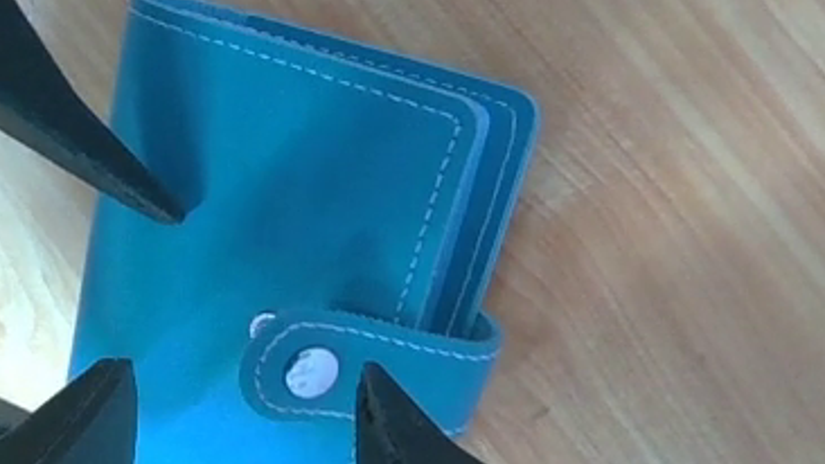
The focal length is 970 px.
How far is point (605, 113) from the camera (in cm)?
17.1
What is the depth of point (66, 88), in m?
0.144
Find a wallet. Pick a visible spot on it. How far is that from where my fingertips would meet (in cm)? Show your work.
Where the fingertips would meet: at (236, 384), depth ~ 14.9 cm
Wallet: at (341, 154), depth ~ 16.6 cm
Forward = object depth - fingertip depth = 16.6 - 14.9 = 1.7 cm
Right of the fingertips ~ 1.7 cm
Down from the fingertips ~ -3.7 cm
Total distance = sqrt(forward**2 + right**2 + down**2) = sqrt(1.7**2 + 1.7**2 + (-3.7)**2) = 4.4 cm
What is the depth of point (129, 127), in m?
0.184
